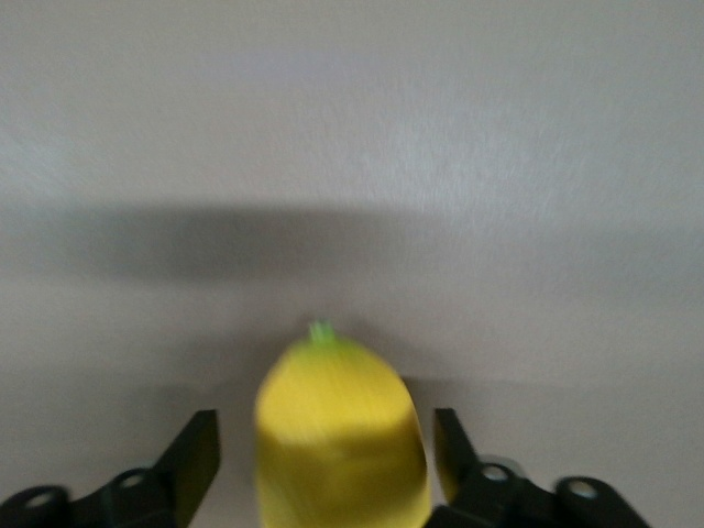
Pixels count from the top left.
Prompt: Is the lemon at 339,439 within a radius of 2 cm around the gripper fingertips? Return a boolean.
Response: false

